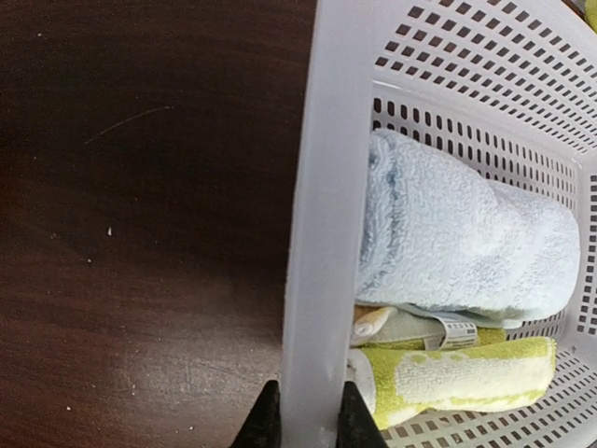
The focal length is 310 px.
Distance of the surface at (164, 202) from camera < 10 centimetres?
No.

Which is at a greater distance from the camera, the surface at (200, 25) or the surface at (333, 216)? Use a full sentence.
From the camera's viewpoint, the farther of the surface at (200, 25) and the surface at (333, 216) is the surface at (200, 25).

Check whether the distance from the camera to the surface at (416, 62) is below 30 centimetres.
Yes.

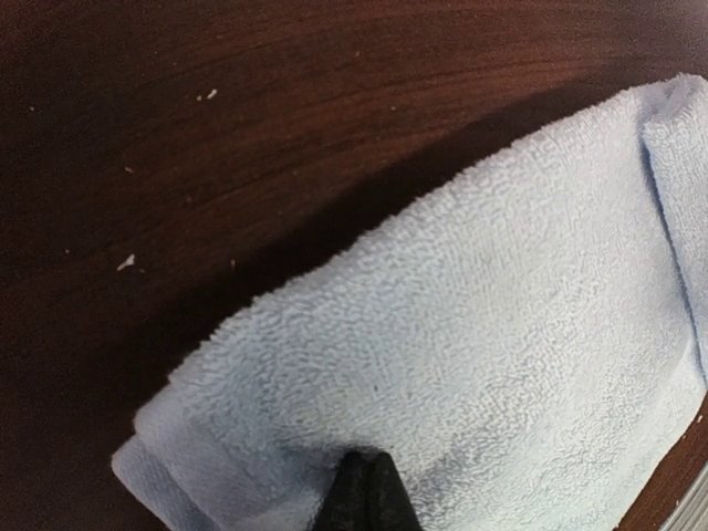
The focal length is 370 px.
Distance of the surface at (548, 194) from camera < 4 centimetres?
No.

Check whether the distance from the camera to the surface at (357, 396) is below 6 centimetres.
No.

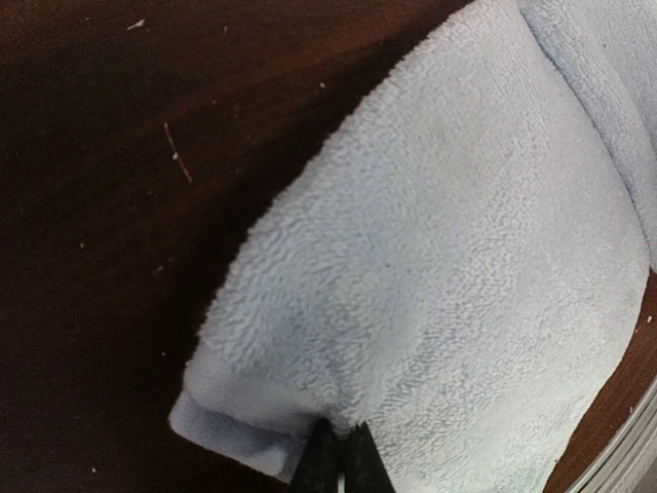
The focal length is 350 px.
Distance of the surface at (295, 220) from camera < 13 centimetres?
Yes.

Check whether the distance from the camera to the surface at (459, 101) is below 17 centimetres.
Yes.

